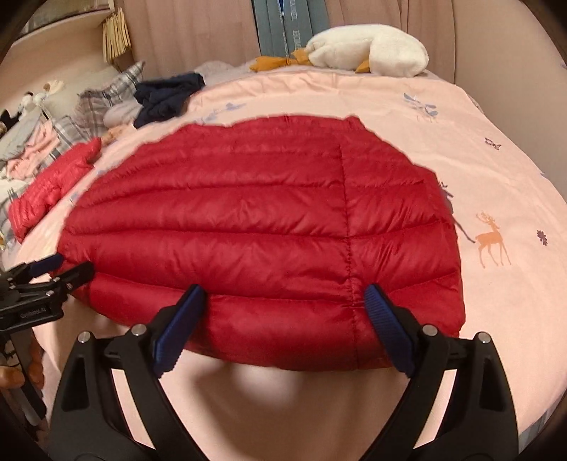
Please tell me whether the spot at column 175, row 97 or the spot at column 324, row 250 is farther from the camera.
The spot at column 175, row 97
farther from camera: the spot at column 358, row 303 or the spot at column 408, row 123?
The spot at column 408, row 123
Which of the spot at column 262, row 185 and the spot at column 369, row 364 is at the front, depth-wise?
The spot at column 369, row 364
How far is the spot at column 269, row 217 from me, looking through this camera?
12.4 centimetres
